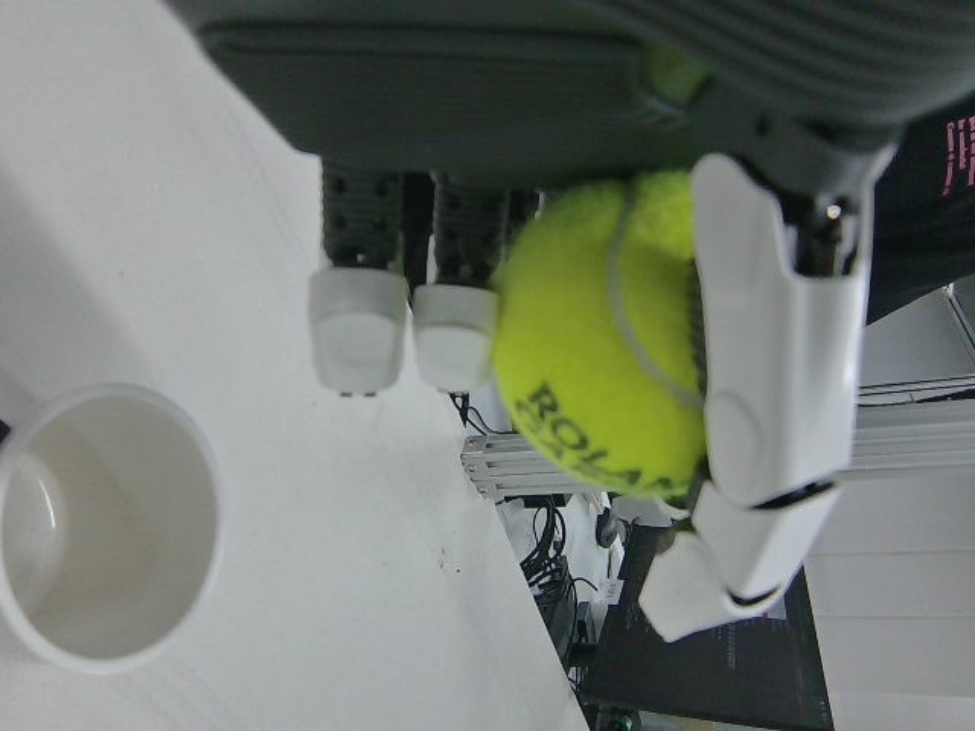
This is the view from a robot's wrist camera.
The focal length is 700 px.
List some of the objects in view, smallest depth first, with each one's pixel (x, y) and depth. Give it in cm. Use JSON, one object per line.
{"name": "white cup", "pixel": [110, 510], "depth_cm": 28.6}
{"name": "black computer monitor", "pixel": [767, 670], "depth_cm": 94.1}

